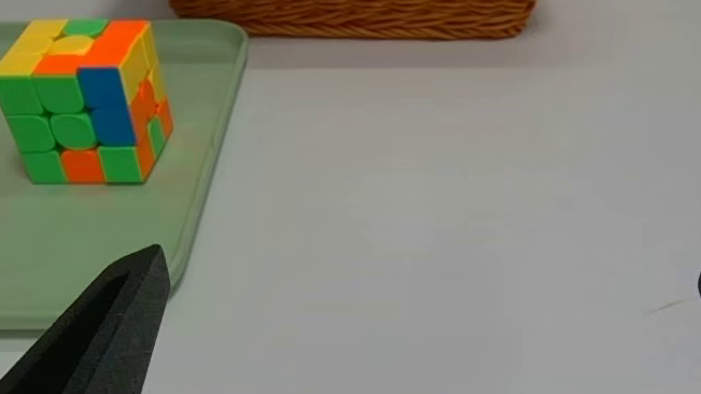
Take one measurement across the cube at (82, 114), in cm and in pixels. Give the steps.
Physical size ≈ 7.4 cm
Edge pixels: (82, 19), (82, 182)
Size in pixels = 182 - 19 = 163 px
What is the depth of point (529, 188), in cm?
32.8
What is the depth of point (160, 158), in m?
0.343
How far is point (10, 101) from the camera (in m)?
0.294
